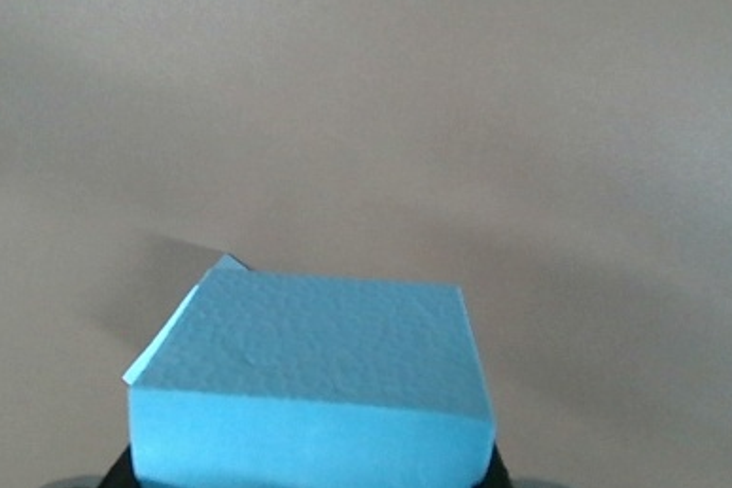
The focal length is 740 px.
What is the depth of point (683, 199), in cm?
37.9
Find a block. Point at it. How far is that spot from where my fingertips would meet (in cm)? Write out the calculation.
Where the fingertips would meet: at (317, 464), depth ~ 16.4 cm
Block: at (313, 430), depth ~ 11.5 cm
Ahead = object depth - fingertip depth = 11.5 - 16.4 = -4.9 cm
Right of the fingertips ~ 0.2 cm
Down from the fingertips ~ -2.4 cm
Distance = sqrt(ahead**2 + right**2 + down**2) = sqrt((-4.9)**2 + 0.2**2 + (-2.4)**2) = 5.5 cm
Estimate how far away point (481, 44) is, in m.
0.368
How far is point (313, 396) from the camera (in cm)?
11.6
